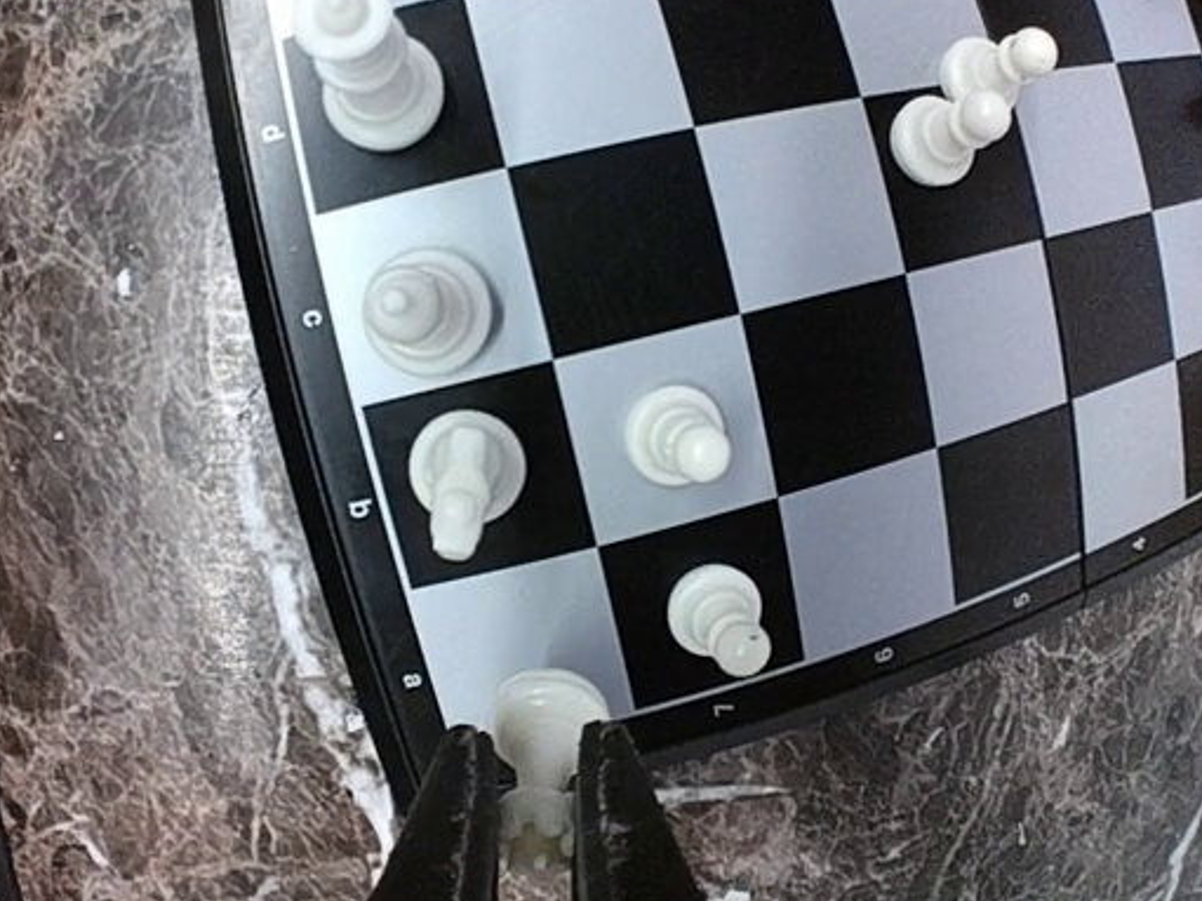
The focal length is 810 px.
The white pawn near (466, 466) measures 1.7 cm across.
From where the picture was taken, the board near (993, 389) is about 13.1 cm away.
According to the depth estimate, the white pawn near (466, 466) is 11.5 cm from the camera.
